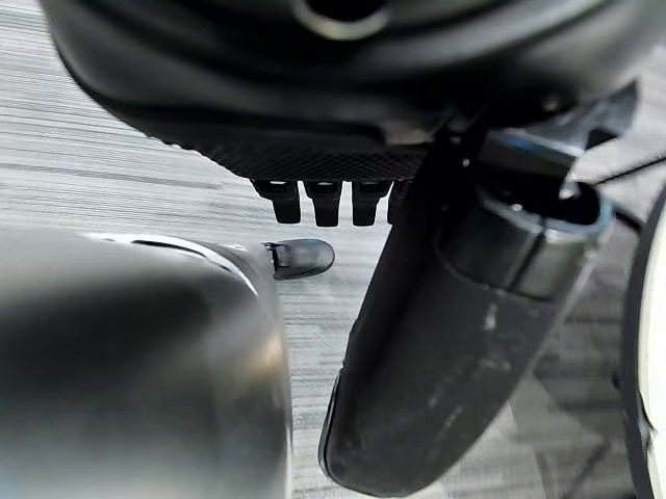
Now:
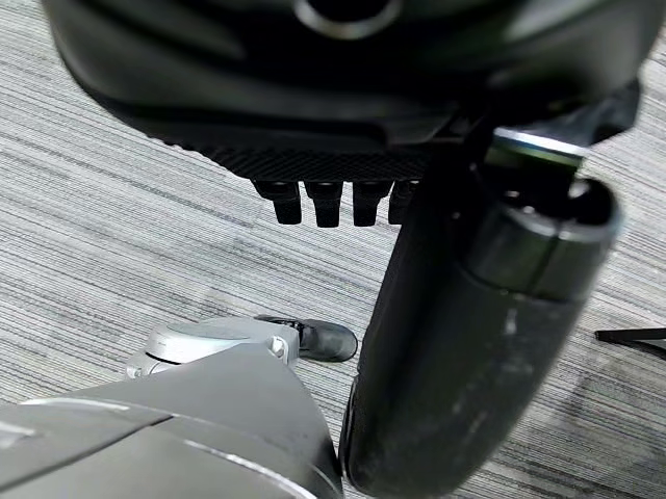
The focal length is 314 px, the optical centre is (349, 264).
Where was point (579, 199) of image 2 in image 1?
on the gripper
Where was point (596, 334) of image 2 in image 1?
hidden
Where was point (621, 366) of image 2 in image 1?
hidden
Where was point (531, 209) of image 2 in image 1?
on the gripper
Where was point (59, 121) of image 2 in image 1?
out of view
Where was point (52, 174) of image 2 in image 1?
out of view
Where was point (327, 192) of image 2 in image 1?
on the gripper
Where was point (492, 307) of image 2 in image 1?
on the gripper
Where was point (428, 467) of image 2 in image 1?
on the gripper
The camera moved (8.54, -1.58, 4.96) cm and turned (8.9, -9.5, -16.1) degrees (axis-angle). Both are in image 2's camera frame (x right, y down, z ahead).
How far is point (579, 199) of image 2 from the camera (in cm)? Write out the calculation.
Same point in image 1: it moves with the camera, so can't triangulate
Estimated depth ≈ 4.4 cm
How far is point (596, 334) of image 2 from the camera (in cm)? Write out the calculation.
Same point in image 1: hidden, so can't triangulate
Estimated depth ≈ 61.6 cm
